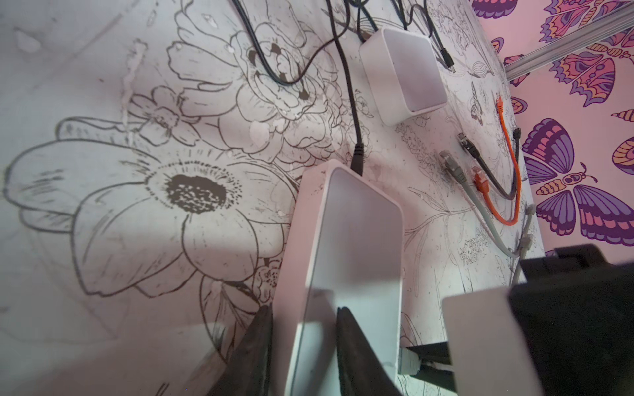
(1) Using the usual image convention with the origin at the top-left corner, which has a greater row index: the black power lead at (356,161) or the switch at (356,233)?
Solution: The switch
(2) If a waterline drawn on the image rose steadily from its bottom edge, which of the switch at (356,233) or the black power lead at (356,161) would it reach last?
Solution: The black power lead
